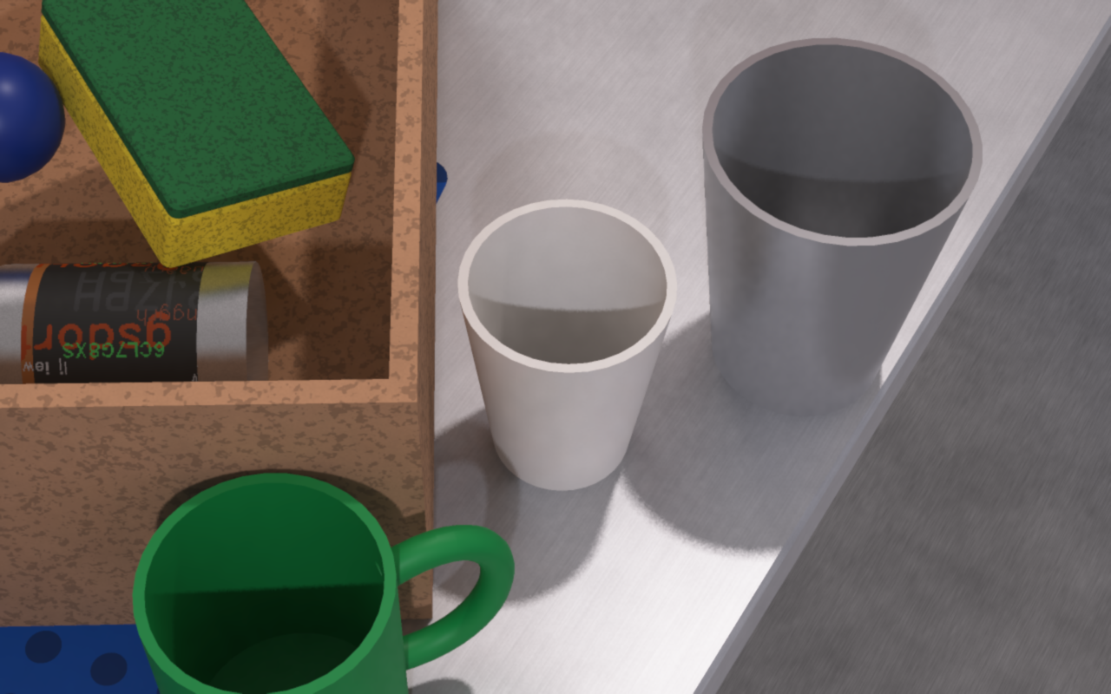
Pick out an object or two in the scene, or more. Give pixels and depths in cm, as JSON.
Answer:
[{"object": "cup", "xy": [565, 314], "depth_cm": 59.0}]

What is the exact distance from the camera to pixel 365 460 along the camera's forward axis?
0.49 meters

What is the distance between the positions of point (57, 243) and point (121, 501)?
6.80 inches

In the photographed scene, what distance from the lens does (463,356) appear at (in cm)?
62.1

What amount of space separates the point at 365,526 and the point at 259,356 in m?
0.13

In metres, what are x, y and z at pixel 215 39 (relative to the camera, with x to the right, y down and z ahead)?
(-0.112, -0.102, 0.598)

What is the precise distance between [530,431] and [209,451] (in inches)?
4.48

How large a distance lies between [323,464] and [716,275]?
0.503 ft

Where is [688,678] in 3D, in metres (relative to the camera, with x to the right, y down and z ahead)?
(0.041, 0.101, 0.552)

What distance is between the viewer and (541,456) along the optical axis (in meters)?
0.57

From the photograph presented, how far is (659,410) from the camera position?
610 mm

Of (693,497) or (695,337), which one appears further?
(695,337)

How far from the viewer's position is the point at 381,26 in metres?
0.71

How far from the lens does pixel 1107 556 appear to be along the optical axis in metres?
1.55

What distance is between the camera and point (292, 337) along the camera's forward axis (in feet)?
2.03

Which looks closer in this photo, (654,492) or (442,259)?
(654,492)

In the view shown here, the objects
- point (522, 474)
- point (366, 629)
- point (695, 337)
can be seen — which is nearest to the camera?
point (366, 629)

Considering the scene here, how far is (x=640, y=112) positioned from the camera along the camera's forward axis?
690 mm
